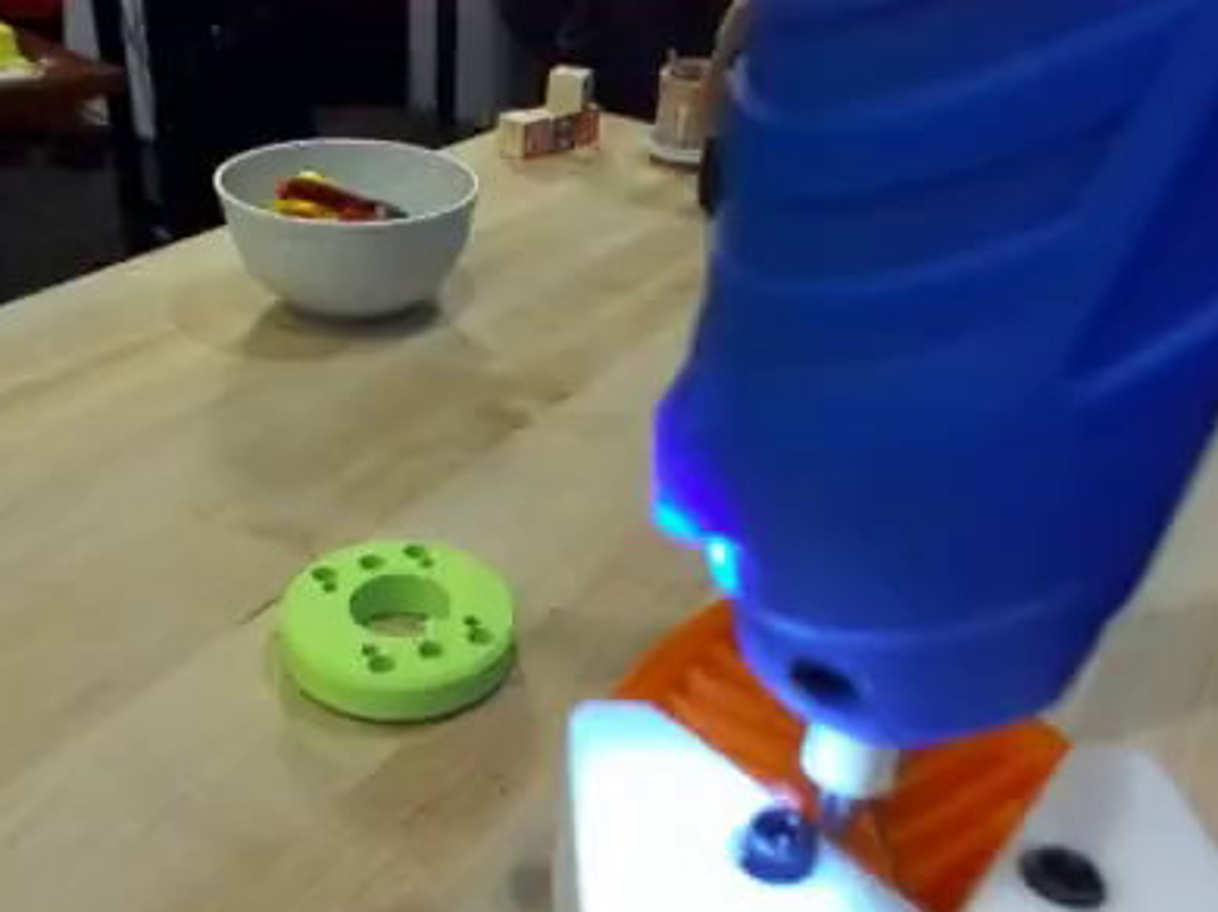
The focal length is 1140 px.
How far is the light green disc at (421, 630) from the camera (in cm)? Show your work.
Actual size ≈ 8.3 cm
Edge pixels: (282, 630), (510, 630)
Size in the image = 510 − 282 = 228 px
Distance = focal length × actual size / size in the image = 1140 × 8.3 / 228 = 41.5 cm
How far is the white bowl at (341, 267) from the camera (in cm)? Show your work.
Actual size ≈ 13.2 cm
Edge pixels: (229, 228), (470, 228)
Size in the image = 470 − 229 = 241 px
Distance = focal length × actual size / size in the image = 1140 × 13.2 / 241 = 62.4 cm
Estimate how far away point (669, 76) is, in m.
0.910
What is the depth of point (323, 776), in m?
0.382
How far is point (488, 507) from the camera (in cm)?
52.0
